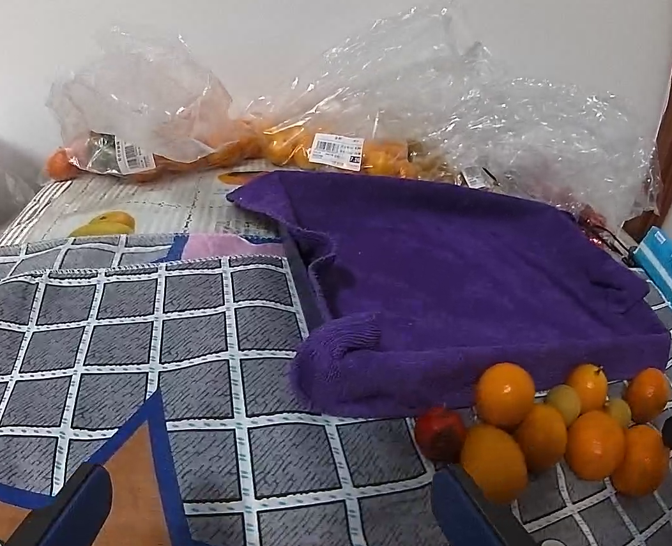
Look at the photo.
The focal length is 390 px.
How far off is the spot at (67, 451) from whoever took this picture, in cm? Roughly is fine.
13
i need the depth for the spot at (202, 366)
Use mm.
182
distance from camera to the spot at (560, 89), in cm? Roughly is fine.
35
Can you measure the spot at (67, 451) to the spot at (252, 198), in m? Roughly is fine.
0.20
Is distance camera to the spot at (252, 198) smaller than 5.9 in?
nope
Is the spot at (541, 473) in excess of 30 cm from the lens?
nope
